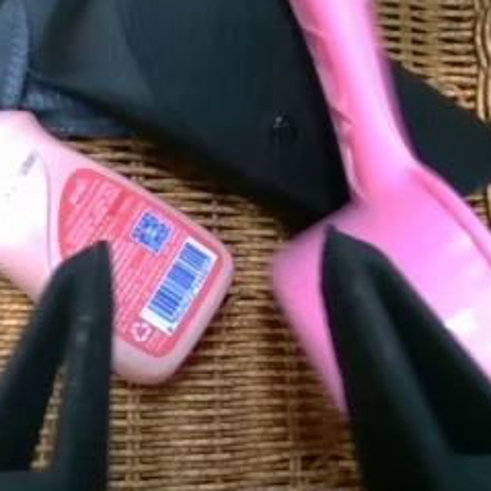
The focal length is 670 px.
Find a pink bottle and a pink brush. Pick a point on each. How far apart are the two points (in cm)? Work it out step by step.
Pink bottle: at (35, 202), depth ≈ 19.9 cm
Pink brush: at (469, 276), depth ≈ 16.0 cm
Gap across the image ≈ 11.4 cm
Depth gap = 19.9 - 16.0 = 3.9 cm
Distance = √(gap across the image² + depth gap²) = √(11.4² + 3.9²) = 12.0 cm
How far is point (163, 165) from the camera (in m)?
0.245
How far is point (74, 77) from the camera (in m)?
0.219
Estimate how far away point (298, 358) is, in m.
0.251
